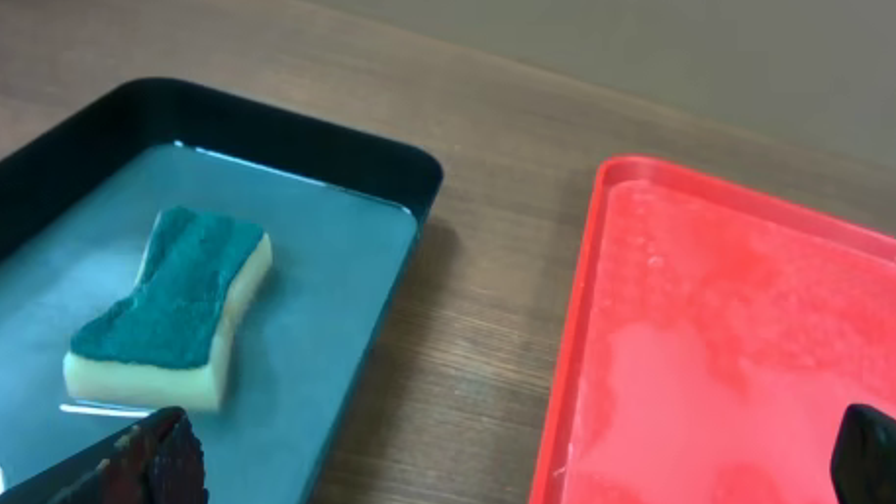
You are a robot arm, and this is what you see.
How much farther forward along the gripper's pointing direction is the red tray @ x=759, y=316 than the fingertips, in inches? 10.0 in.
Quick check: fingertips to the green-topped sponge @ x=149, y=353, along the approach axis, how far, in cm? 11.9 cm.
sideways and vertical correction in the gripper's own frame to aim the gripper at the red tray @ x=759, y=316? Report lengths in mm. 148 mm right, then 154 mm down.
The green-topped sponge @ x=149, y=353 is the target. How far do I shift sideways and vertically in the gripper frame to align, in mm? 138 mm left, then 78 mm down.
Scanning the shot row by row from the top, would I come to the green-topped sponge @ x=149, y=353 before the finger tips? Yes.
